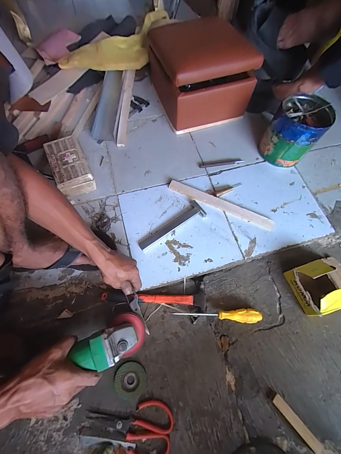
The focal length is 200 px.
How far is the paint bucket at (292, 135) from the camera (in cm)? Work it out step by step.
Edge pixels: (322, 97), (265, 160)
Actual size across the view ≈ 27.1 cm
Size in the image = √((322 - 265)² + (160 - 97)²) = 85 px
Depth = focal length · actual size / size in the image = 200 · 27.1 / 85 = 63.8 cm
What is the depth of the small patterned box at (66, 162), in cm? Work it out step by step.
Edge pixels: (59, 138), (79, 194)
Actual size across the view ≈ 17.9 cm
Size in the image = √((79 - 59)² + (194 - 138)²) = 59 px
Depth = focal length · actual size / size in the image = 200 · 17.9 / 59 = 60.7 cm
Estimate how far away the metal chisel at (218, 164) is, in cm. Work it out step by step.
Edge pixels: (198, 166), (244, 160)
Actual size across the view ≈ 15.4 cm
Size in the image = √((244 - 198)² + (166 - 160)²) = 46 px
Depth = focal length · actual size / size in the image = 200 · 15.4 / 46 = 67.0 cm
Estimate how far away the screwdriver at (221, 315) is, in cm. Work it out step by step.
Edge pixels: (173, 314), (262, 314)
Actual size across the view ≈ 21.8 cm
Size in the image = 262 - 173 = 89 px
Depth = focal length · actual size / size in the image = 200 · 21.8 / 89 = 49.0 cm
